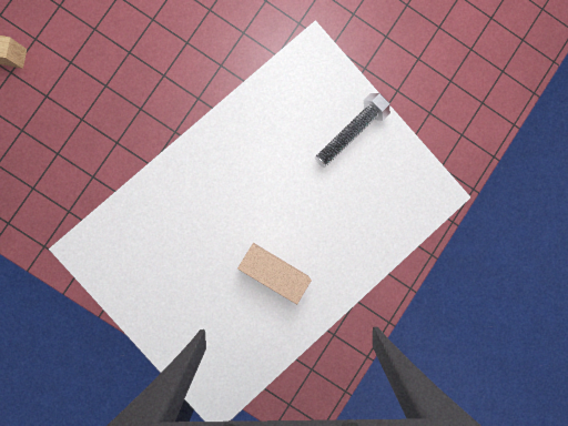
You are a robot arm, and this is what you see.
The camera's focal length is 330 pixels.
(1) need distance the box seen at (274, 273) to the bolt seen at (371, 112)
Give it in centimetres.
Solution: 22.7 centimetres
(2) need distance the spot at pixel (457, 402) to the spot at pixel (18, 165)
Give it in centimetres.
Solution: 158.6 centimetres
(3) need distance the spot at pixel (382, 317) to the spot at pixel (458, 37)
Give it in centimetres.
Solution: 38.3 centimetres
